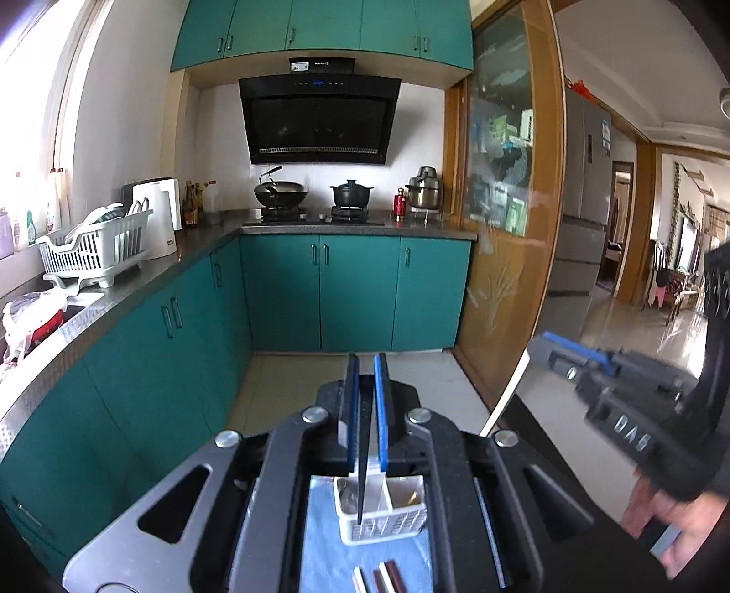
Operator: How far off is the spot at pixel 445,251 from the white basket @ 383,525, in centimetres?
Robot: 137 centimeters
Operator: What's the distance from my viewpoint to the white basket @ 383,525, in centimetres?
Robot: 30 centimeters
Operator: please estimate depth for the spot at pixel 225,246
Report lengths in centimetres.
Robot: 113 centimeters
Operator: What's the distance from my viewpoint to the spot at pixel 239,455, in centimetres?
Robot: 6 centimeters
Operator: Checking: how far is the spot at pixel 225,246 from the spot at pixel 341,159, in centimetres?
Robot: 96 centimeters
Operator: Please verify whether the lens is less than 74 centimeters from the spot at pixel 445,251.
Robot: No
